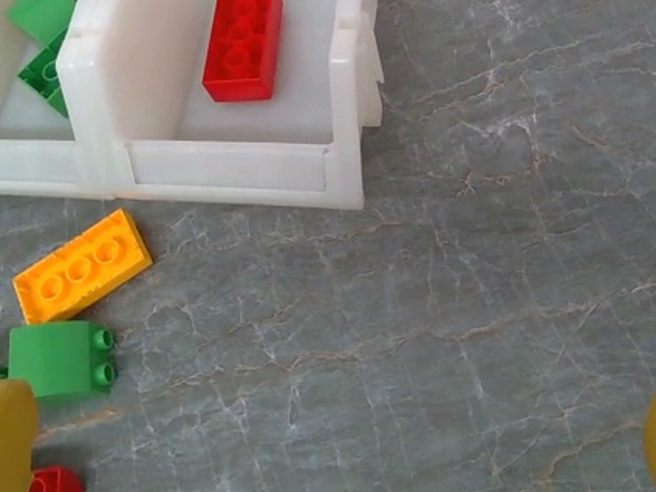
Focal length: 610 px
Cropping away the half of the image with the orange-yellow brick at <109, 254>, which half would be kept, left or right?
right
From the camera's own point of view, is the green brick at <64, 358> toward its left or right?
left
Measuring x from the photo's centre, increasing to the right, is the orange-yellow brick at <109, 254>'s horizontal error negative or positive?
negative
